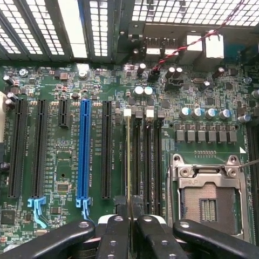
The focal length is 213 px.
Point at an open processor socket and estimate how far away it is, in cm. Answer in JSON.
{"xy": [209, 200], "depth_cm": 19.6}
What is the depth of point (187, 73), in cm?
21.8
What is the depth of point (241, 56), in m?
0.222
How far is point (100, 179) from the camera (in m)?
0.197
